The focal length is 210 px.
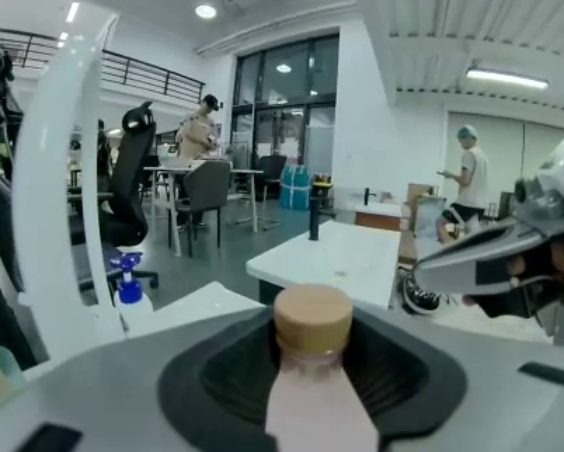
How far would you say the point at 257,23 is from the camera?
12.723 feet

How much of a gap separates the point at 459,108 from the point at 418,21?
2423 millimetres

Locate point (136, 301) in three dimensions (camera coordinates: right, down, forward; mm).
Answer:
(-172, 90, 225)

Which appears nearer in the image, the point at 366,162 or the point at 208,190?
the point at 208,190

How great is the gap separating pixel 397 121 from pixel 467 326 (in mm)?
3673

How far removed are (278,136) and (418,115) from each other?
320.9 centimetres

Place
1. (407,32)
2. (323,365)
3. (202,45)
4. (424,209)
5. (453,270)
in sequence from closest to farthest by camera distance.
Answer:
(323,365) → (453,270) → (407,32) → (424,209) → (202,45)

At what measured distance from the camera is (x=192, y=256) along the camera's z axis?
173.7cm

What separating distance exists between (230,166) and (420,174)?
351.6cm

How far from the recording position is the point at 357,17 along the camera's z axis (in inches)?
122.43

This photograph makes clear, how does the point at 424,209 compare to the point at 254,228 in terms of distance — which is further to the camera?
the point at 424,209

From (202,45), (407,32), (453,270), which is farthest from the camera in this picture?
(202,45)

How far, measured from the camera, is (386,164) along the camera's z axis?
3.652 metres

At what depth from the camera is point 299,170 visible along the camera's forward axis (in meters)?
3.755

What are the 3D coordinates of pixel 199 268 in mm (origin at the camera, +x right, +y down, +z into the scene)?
(-609, 321, 1541)

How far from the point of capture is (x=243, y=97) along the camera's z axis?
5.156 metres

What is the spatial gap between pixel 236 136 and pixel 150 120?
15.942 feet

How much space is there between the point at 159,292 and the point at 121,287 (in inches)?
46.25

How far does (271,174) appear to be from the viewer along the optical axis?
268.5cm

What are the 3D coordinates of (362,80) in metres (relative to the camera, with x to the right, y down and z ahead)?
(1.560, -2.895, 3.445)

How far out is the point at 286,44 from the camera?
4279 mm

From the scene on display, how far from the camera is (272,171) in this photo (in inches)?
106.68
